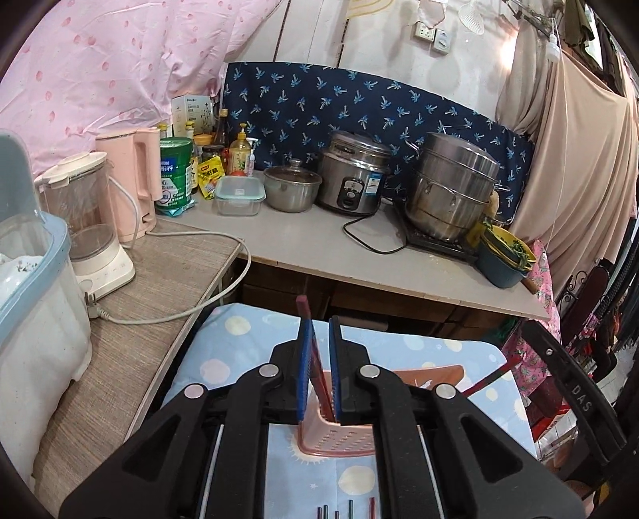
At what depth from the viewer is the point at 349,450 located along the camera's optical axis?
0.248 meters

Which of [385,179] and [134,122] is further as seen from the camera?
[385,179]

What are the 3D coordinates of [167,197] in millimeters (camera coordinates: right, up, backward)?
(-418, 167, -562)

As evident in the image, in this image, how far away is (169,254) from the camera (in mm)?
434

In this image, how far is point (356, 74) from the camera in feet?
2.496

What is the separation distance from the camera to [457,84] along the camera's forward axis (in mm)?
799

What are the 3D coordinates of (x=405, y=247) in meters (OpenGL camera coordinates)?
(0.269, 0.036, -0.740)

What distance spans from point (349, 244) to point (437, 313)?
394 millimetres

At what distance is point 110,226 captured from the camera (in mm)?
347

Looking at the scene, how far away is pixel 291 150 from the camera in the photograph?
1.009m

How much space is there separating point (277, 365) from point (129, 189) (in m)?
0.517

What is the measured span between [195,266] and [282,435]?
33.3cm

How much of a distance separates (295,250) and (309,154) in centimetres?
59.4

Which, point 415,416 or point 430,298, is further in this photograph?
point 430,298

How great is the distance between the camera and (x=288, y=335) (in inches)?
16.87

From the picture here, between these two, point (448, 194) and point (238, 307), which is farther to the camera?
point (448, 194)

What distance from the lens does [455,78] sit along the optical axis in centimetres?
78.5
